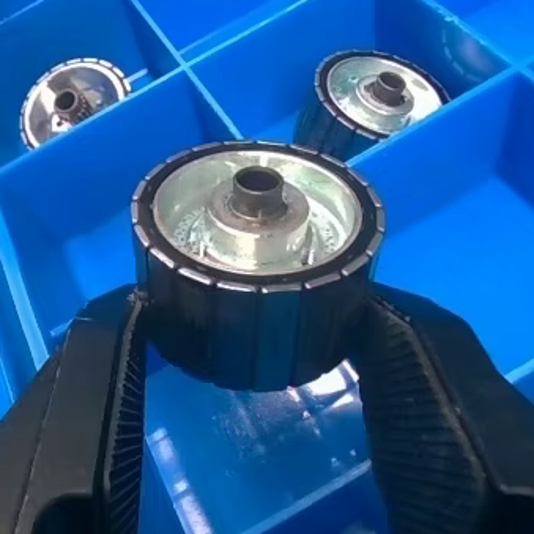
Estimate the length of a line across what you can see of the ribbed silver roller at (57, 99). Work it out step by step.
Actual span ≈ 3.1 cm
Endpoints: (21, 121), (115, 67)
Span in pixels = √((115 − 21)² + (121 − 67)²) = 108 px
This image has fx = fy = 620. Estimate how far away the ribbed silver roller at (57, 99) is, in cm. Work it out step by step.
Depth = focal length × actual span / span in pixels = 620 × 3.1 / 108 = 17.8 cm
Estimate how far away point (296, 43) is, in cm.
16.7
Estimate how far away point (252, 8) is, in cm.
21.0
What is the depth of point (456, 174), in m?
0.150
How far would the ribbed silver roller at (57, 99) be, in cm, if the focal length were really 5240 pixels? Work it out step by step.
Depth = focal length × actual span / span in pixels = 5240 × 3.1 / 108 = 150.4 cm
